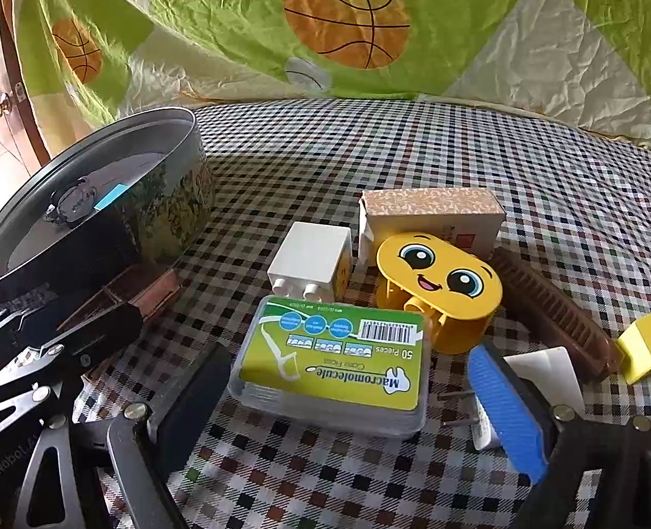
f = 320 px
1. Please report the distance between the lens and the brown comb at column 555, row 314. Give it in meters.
0.125 meters
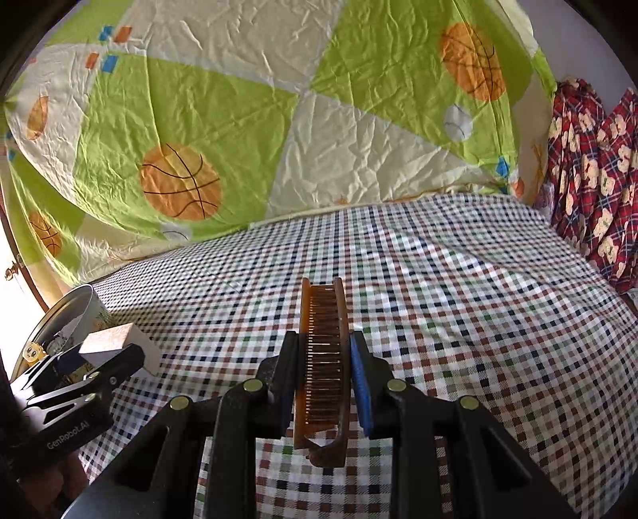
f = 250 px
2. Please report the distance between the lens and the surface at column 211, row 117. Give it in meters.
0.291 meters
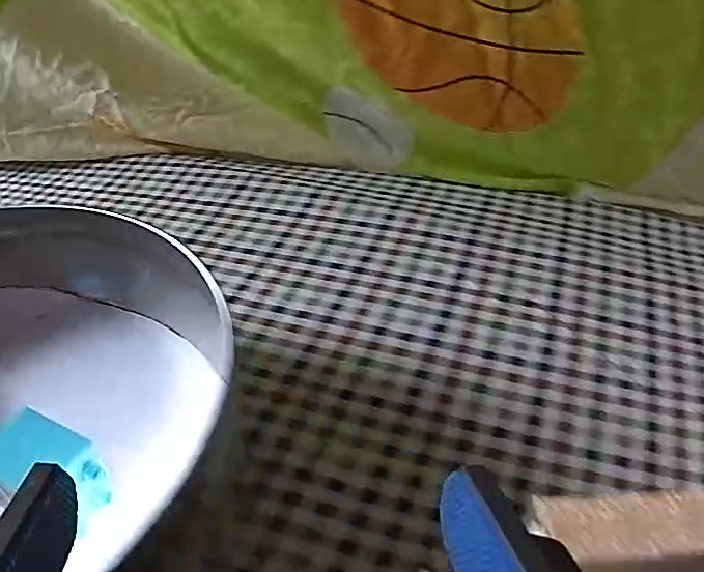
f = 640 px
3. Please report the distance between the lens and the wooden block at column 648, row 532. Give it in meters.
0.168 meters
